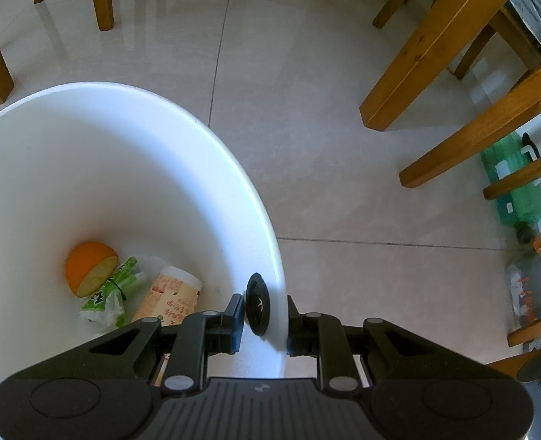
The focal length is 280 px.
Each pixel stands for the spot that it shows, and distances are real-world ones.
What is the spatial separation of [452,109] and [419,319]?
2.134 feet

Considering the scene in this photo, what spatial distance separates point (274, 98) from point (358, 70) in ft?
0.844

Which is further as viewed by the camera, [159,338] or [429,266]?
[429,266]

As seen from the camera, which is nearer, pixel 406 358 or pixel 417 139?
pixel 406 358

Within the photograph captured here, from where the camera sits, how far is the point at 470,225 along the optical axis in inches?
22.62

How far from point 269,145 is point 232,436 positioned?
0.456 metres

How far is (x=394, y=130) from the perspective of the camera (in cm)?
56.8

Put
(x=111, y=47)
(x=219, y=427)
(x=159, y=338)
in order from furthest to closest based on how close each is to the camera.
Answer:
(x=111, y=47)
(x=159, y=338)
(x=219, y=427)

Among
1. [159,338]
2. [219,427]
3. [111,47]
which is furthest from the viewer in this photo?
[111,47]

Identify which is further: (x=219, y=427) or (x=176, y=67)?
(x=176, y=67)

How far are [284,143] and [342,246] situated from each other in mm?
201

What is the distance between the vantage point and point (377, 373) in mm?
60

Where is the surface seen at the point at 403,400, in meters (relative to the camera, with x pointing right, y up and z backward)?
(0.027, -0.036, -0.043)

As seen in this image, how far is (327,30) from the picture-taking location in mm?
605

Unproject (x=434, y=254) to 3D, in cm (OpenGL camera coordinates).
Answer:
(34.4, -6.6, -51.0)

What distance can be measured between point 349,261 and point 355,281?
3.6cm

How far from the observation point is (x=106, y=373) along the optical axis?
0.049 m

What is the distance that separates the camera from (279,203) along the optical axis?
17.38 inches

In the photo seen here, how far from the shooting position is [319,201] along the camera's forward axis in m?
0.464

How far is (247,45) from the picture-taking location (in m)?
0.511

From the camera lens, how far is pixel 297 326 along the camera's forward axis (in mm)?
97

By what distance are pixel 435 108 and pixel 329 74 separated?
0.349 metres

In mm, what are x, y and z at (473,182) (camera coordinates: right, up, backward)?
(564, 115, -627)
